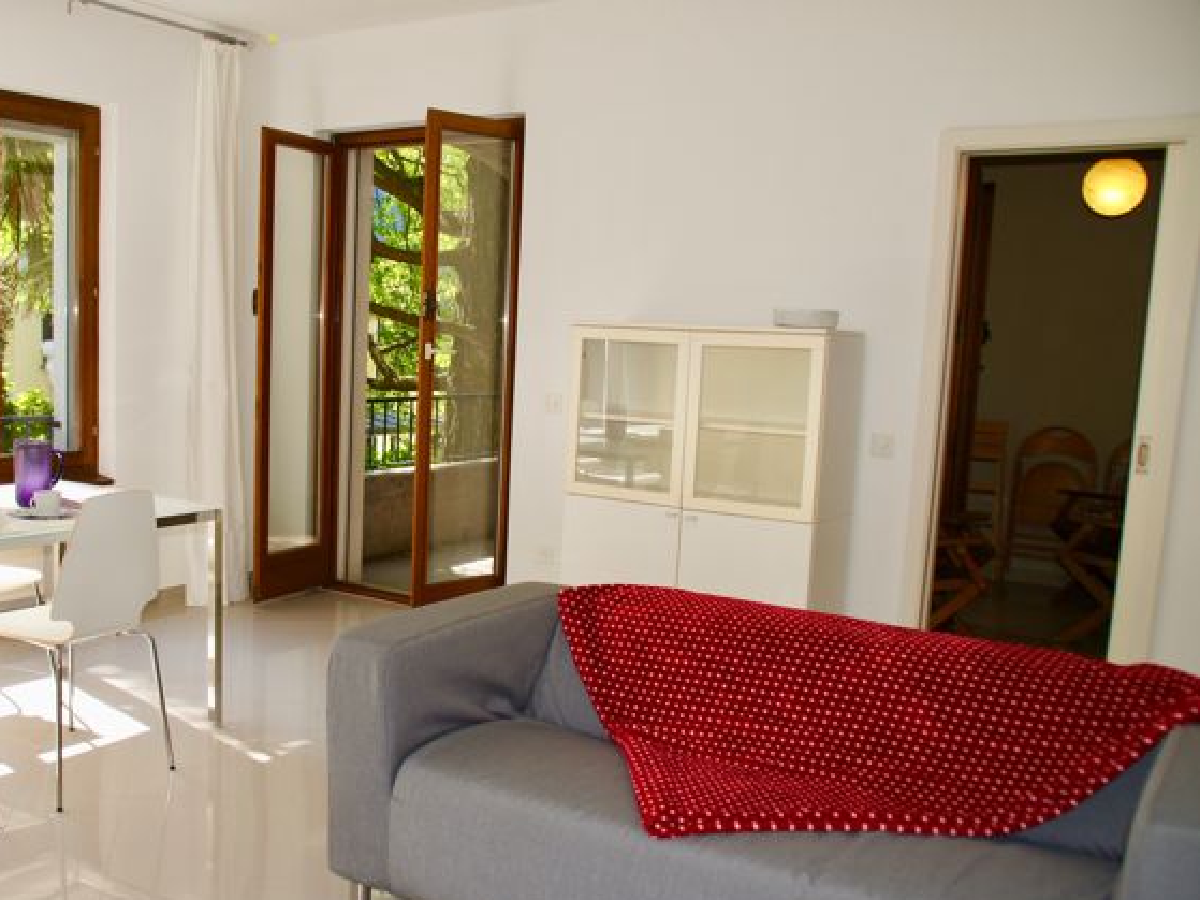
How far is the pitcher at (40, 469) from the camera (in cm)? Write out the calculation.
Opposite edges: (31, 439), (31, 507)
Actual size ≈ 22.5 cm
Size in the image = 507 − 439 = 68 px
Focal length ≈ 1130 px
Depth = focal length × actual size ÷ size in the image = 1130 × 22.5 ÷ 68 = 373.9 cm
